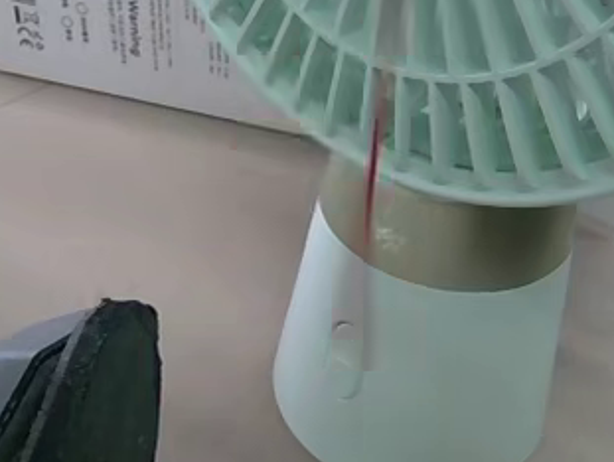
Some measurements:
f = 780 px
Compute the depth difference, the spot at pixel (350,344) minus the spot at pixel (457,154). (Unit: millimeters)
Estimated 41 millimeters.

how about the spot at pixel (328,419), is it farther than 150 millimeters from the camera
yes

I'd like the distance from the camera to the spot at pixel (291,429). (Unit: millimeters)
Looks like 205 millimeters.

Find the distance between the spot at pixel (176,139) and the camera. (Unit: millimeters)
333 millimeters from the camera.

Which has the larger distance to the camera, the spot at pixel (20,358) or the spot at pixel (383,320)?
The spot at pixel (383,320) is the farther one.

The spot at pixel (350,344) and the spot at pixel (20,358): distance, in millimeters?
They're about 114 millimeters apart.

